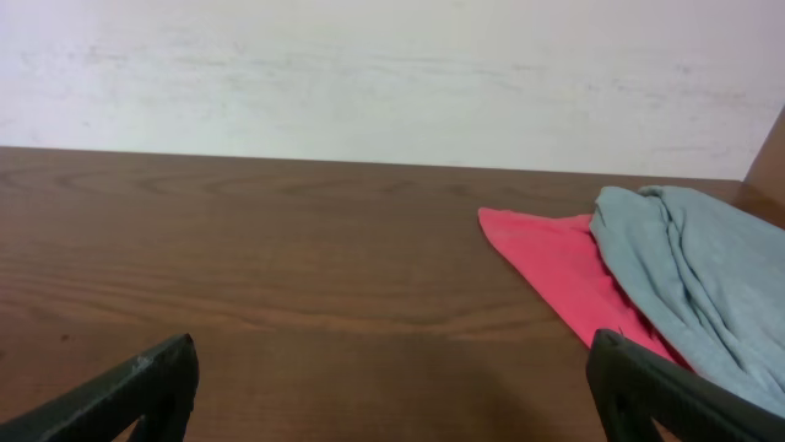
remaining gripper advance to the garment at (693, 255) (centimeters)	25
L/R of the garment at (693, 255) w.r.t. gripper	right
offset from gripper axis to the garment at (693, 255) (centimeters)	28 to the right; 11 down
